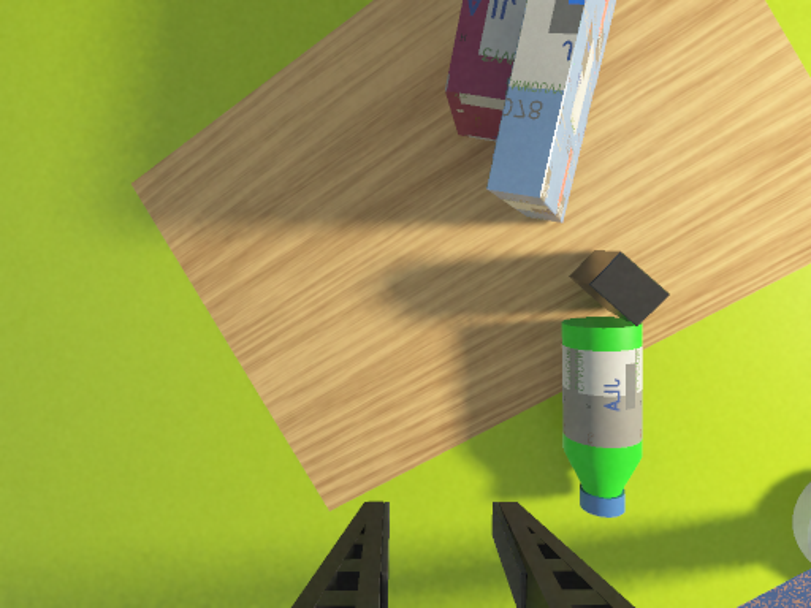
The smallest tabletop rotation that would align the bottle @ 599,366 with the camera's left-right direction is 87 degrees.
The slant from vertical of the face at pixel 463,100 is 1 degree.
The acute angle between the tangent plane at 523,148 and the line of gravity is 78 degrees.
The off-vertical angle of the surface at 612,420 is 87 degrees.
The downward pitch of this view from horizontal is 78 degrees.
